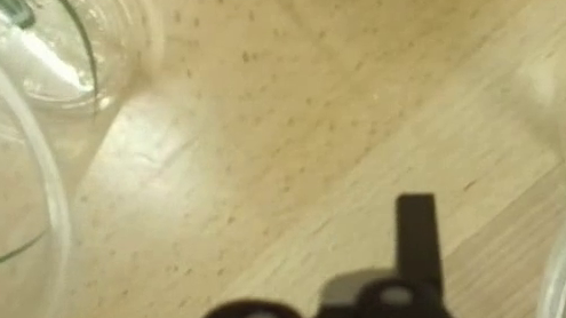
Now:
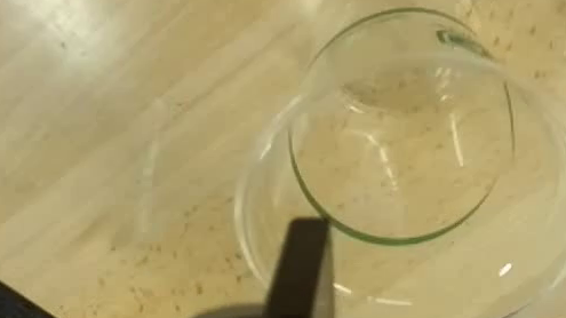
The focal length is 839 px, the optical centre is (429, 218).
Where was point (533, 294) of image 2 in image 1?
out of view
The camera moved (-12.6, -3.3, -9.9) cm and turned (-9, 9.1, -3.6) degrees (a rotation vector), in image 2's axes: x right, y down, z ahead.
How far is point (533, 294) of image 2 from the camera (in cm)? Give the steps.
Match in image 1: out of view, so can't triangulate
Depth ~ 38.4 cm
